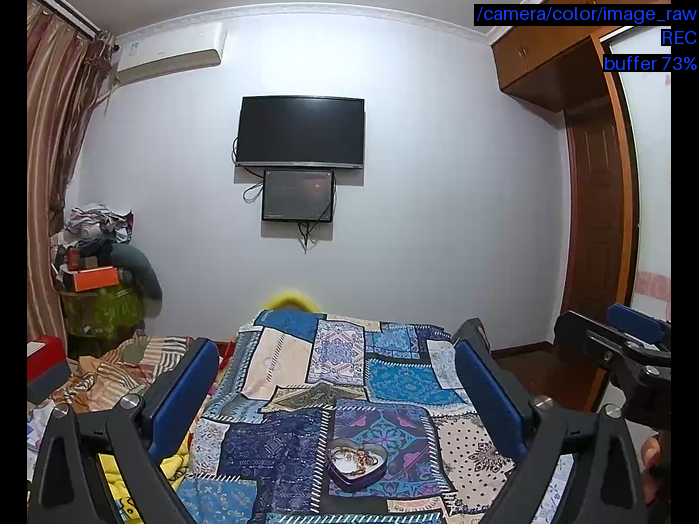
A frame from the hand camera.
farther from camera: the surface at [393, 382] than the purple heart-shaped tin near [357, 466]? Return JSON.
{"answer": true}
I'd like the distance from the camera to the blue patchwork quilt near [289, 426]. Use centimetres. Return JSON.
{"answer_cm": 47}
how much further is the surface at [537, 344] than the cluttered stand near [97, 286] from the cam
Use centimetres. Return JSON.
{"answer_cm": 92}
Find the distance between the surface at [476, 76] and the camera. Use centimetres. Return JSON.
{"answer_cm": 165}
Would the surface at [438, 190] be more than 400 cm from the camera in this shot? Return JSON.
{"answer": false}
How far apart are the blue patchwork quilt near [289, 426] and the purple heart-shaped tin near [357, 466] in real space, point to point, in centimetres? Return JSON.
{"answer_cm": 16}
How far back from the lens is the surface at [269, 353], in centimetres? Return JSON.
{"answer_cm": 81}
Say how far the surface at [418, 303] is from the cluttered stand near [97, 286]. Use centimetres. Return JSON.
{"answer_cm": 192}
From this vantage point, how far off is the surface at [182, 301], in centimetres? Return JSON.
{"answer_cm": 162}
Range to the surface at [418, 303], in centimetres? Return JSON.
{"answer_cm": 181}
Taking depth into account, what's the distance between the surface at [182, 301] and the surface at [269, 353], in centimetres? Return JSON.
{"answer_cm": 116}
